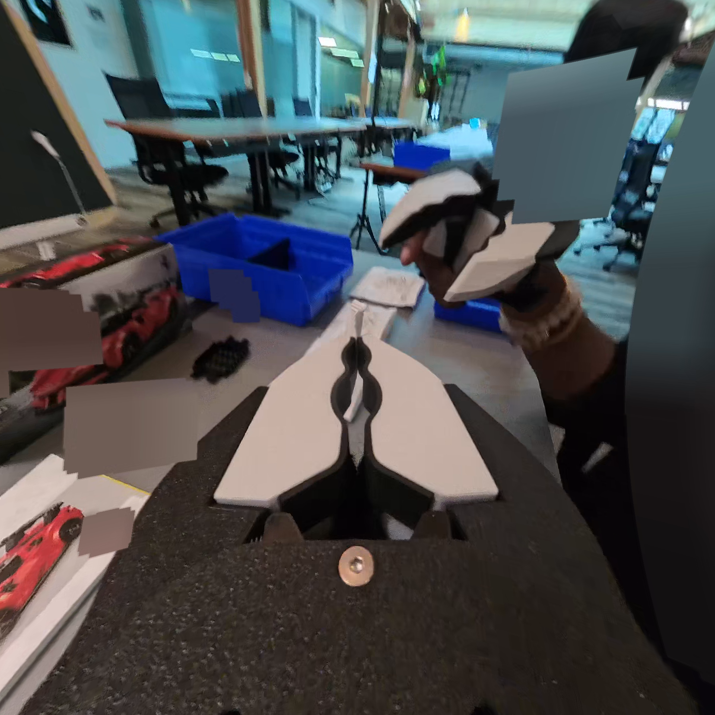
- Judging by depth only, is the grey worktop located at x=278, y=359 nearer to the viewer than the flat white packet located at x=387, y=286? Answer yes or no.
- Yes
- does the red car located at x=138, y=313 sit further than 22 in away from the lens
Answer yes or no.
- No
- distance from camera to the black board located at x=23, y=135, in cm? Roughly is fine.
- 33 cm
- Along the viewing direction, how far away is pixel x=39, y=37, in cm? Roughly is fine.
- 319 cm
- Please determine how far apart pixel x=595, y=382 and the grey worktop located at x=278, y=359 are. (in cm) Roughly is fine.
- 39 cm
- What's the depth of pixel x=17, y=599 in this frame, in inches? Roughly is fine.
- 9 in
